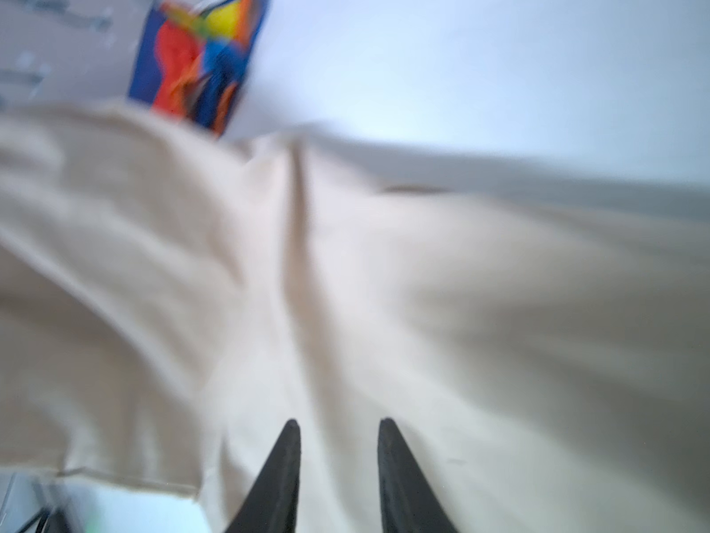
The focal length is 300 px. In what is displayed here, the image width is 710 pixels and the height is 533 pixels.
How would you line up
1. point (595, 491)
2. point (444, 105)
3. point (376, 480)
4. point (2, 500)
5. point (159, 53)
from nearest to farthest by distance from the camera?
point (595, 491)
point (376, 480)
point (444, 105)
point (159, 53)
point (2, 500)

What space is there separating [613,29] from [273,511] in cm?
24.5

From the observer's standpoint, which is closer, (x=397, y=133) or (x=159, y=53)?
(x=397, y=133)

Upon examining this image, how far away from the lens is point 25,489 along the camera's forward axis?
437 mm

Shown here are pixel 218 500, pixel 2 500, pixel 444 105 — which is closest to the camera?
pixel 444 105

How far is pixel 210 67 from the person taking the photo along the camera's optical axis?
314mm

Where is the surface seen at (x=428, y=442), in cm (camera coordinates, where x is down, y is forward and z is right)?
(9.0, 16.7, 3.9)

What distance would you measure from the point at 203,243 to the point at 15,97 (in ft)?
1.665

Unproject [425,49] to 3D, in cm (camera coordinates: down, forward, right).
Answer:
(-14.8, 21.9, 5.0)

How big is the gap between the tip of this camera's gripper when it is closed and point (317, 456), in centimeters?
11.1

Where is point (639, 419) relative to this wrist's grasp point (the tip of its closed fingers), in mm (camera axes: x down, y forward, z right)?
(10, 35, 123)

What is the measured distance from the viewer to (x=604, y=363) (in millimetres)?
139

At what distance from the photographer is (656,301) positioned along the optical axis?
0.135 metres

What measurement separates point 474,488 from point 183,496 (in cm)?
21.4

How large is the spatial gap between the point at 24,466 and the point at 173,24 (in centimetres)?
42.3

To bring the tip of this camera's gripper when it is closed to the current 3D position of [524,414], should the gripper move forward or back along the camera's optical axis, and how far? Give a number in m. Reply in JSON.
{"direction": "forward", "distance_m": 0.055}

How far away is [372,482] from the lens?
0.177 metres

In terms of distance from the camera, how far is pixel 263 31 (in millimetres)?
350

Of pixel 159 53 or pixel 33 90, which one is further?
pixel 33 90

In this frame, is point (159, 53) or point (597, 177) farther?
point (159, 53)

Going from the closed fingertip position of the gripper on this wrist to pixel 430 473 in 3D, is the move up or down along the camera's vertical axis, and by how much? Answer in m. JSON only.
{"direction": "down", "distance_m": 0.055}

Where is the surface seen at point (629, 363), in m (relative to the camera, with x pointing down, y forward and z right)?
(0.039, 0.135, 0.117)

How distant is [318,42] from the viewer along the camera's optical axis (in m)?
0.286

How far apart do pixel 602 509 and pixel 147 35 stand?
0.594 metres

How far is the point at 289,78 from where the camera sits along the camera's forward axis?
302 mm

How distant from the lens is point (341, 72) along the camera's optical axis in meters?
0.259

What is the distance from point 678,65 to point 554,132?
52 mm
